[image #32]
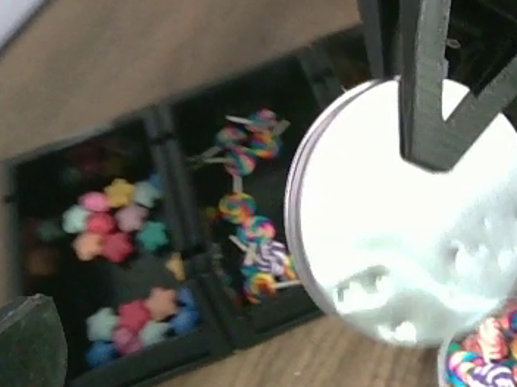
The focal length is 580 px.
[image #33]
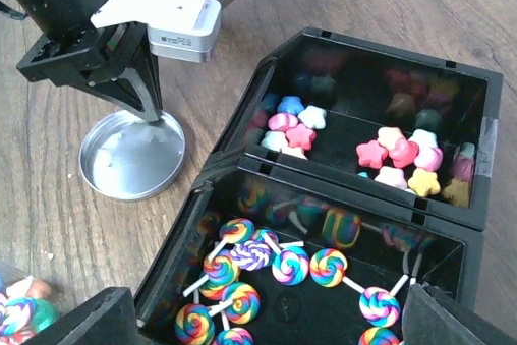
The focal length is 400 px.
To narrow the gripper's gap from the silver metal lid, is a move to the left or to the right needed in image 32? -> right
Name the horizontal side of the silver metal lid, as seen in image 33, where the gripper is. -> right
